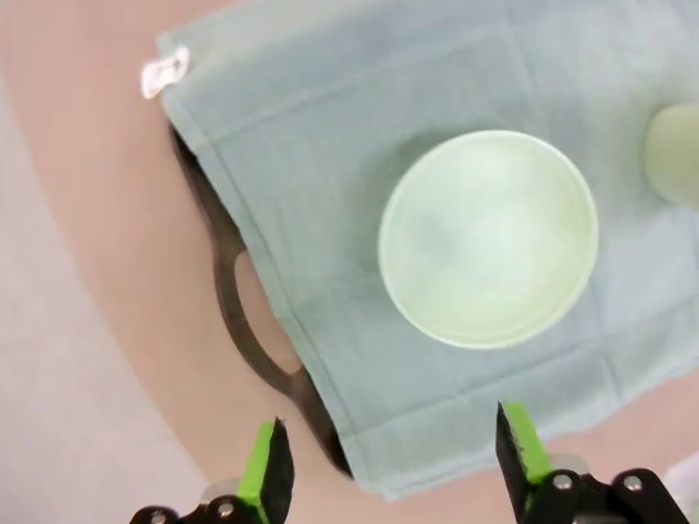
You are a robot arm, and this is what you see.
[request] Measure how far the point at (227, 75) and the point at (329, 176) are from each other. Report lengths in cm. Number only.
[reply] 8.1
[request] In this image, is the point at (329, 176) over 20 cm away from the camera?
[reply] yes
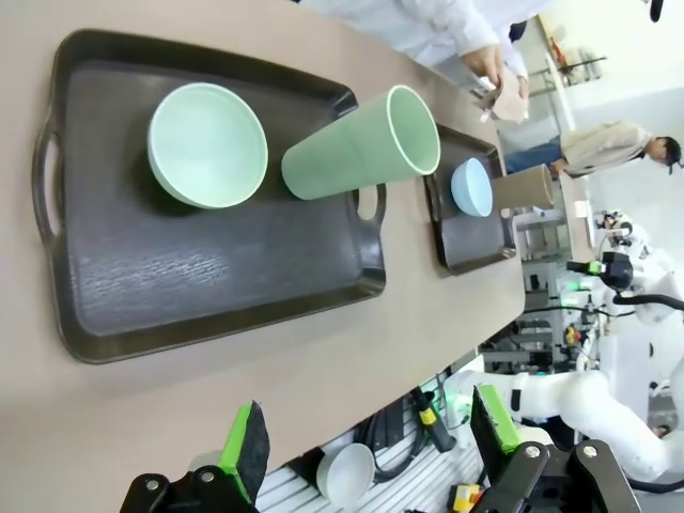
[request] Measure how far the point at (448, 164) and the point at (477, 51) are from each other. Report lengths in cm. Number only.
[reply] 23.2
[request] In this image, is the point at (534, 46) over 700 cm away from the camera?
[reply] no
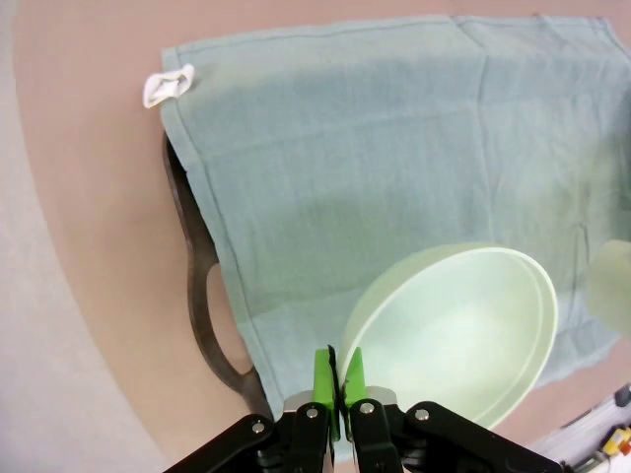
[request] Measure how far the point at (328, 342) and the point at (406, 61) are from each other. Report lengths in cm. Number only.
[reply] 19.8
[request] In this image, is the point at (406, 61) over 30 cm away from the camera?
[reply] no
